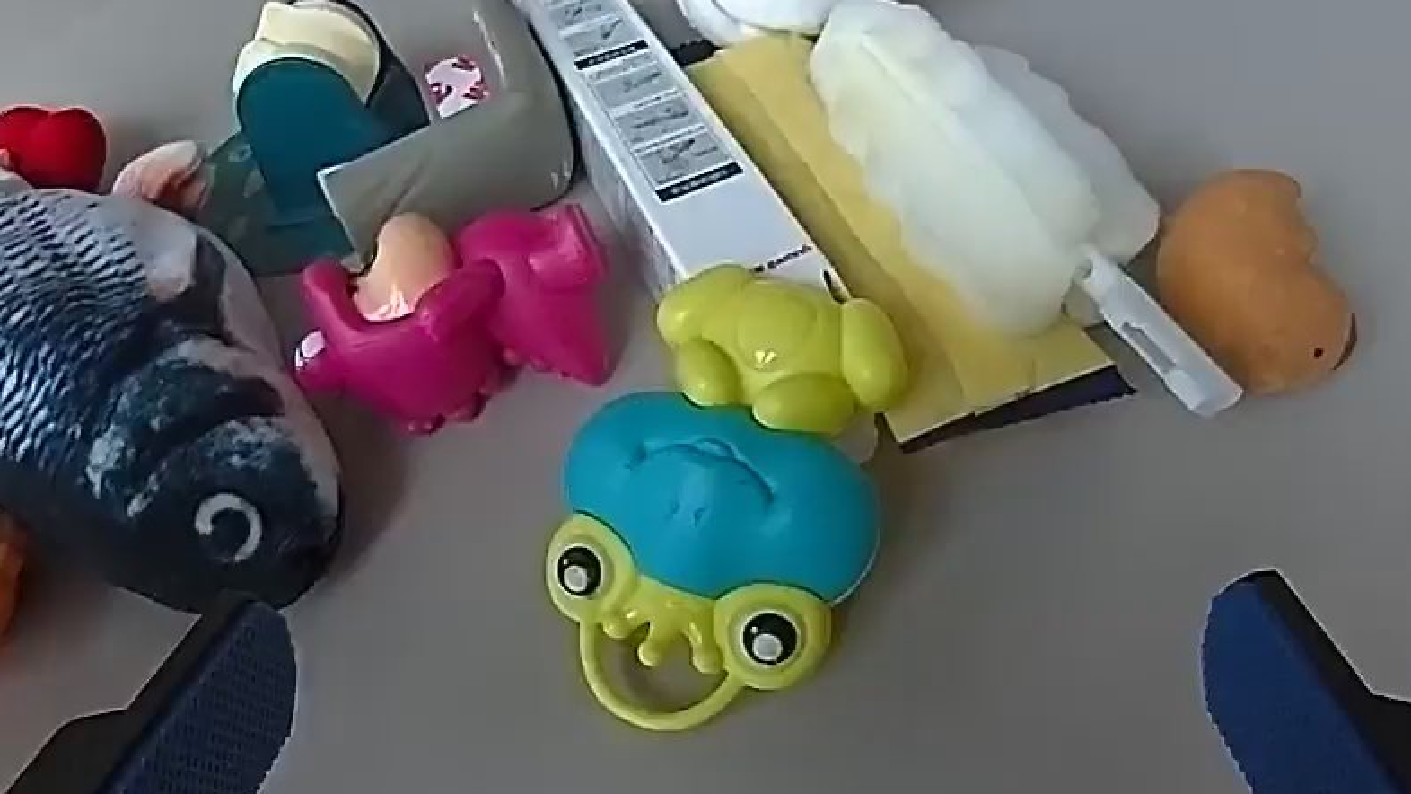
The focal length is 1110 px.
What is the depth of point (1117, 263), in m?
0.21
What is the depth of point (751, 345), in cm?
18.8
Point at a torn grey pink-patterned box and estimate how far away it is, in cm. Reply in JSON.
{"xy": [460, 157], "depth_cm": 24.6}
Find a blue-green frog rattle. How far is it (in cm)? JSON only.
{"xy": [711, 534], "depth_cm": 17.2}
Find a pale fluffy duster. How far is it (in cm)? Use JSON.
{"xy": [981, 139], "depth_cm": 20.5}
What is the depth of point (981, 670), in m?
0.18
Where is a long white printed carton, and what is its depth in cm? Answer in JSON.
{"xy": [652, 139], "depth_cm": 24.3}
